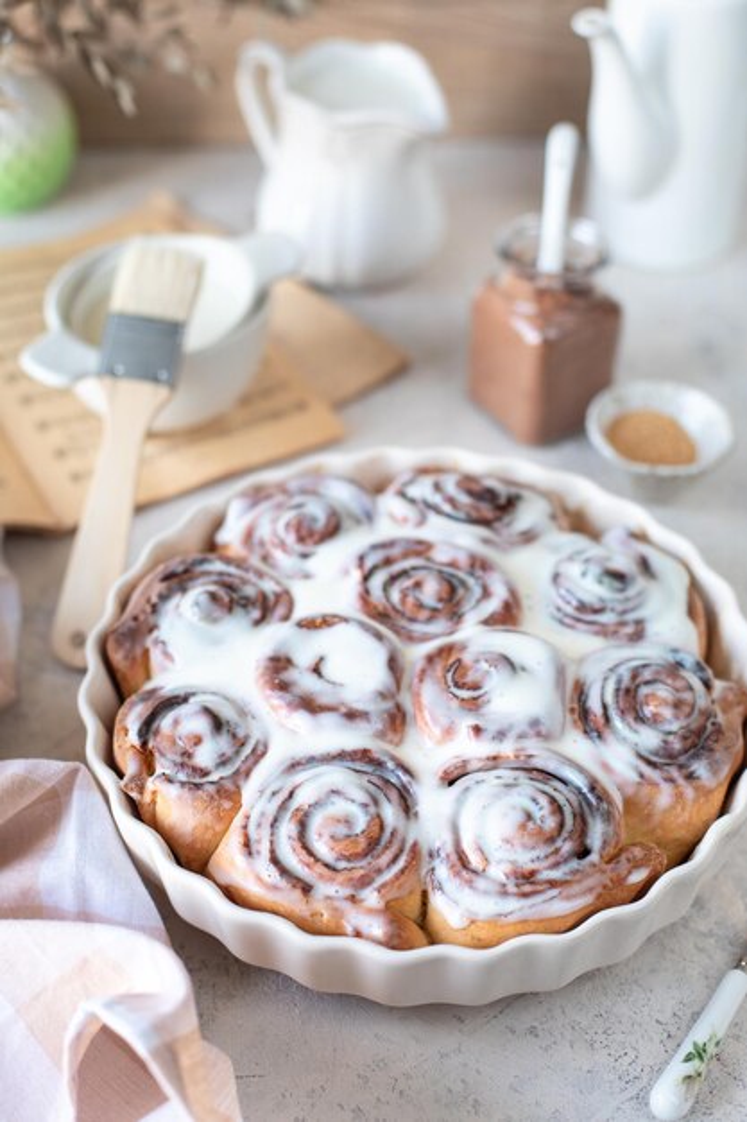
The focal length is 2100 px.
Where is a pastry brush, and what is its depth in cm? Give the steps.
Location: (124, 425)
Opposite edges: (70, 665), (167, 246)
Size in the image = √((167 - 70)² + (665 - 246)²) = 430 px
True size ≈ 19.6 cm
Depth = focal length · true size / size in the image = 2100 · 19.6 / 430 = 95.7 cm
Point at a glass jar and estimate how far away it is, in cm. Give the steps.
Location: (543, 336)
Opposite edges: (529, 443), (572, 223)
Size in the image = √((572 - 529)² + (443 - 223)²) = 224 px
True size ≈ 10.7 cm
Depth = focal length · true size / size in the image = 2100 · 10.7 / 224 = 100.3 cm
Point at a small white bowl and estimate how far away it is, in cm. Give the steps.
Location: (199, 362)
Opposite edges: (20, 355), (267, 312)
Size in the image = √((267 - 20)² + (355 - 312)²) = 251 px
True size ≈ 12.0 cm
Depth = focal length · true size / size in the image = 2100 · 12.0 / 251 = 100.4 cm
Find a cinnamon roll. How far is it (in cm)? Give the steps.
Location: (527, 850)
Opposite edges: (427, 868), (654, 846)
Size in the image = √((654 - 427)² + (868 - 846)²) = 228 px
True size ≈ 8.3 cm
Depth = focal length · true size / size in the image = 2100 · 8.3 / 228 = 76.4 cm
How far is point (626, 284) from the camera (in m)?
1.135
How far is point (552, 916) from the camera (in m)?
0.756
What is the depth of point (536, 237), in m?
1.011
